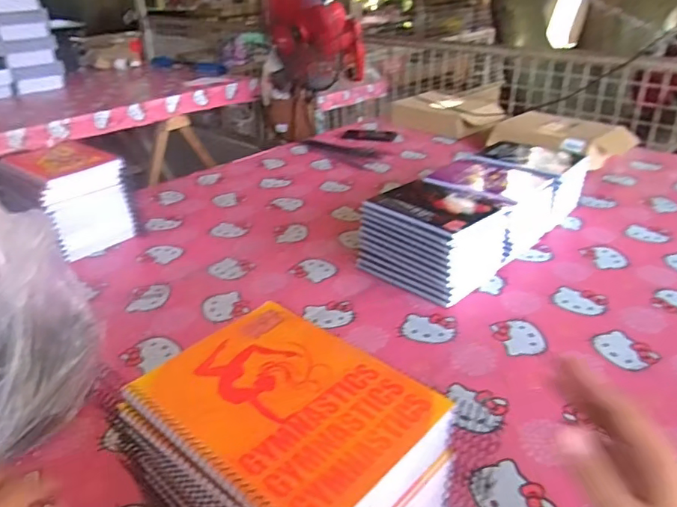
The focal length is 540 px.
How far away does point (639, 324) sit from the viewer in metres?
0.825

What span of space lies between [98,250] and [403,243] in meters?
0.615

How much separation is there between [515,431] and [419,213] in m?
0.402

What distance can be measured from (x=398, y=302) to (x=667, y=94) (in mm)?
1169

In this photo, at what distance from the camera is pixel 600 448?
1.084 ft

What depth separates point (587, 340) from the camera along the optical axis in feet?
2.608

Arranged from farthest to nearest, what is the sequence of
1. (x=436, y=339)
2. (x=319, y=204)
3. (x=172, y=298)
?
(x=319, y=204) > (x=172, y=298) > (x=436, y=339)

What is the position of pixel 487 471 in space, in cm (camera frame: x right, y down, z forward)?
(16.5, 24.1, 59.1)

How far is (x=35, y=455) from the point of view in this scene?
62.3 cm

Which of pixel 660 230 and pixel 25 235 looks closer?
pixel 25 235

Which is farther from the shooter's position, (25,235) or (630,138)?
(630,138)

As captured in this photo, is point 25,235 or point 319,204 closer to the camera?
point 25,235

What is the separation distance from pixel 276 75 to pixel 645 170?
1.757m

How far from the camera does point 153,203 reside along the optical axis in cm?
129.6

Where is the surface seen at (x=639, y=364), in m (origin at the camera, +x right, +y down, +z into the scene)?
(0.415, 0.153, 0.738)

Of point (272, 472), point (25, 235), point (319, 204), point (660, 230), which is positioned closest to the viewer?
point (272, 472)

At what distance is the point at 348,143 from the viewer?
1.705 m

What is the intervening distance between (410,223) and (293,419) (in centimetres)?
57.0

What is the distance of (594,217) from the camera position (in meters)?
1.157

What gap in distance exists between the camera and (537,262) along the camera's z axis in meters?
1.010

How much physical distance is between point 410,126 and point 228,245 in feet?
2.954

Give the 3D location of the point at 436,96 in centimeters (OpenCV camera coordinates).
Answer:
(35.5, -56.6, 193.3)

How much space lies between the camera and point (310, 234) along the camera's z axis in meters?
1.135
